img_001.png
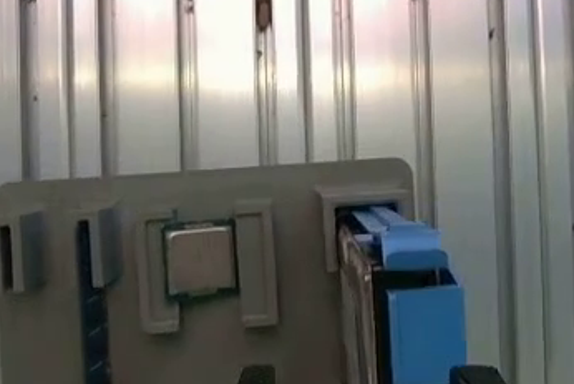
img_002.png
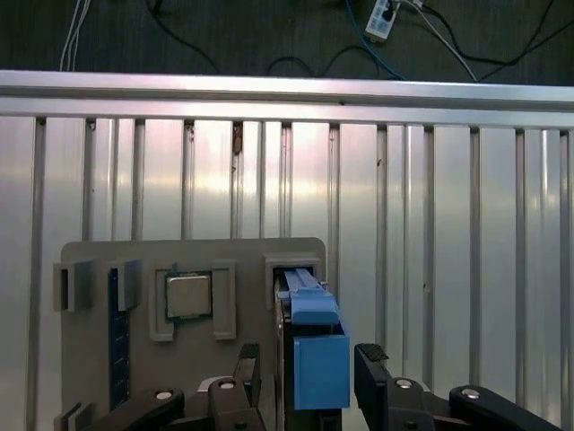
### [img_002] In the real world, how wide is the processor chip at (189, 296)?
0.032 meters.

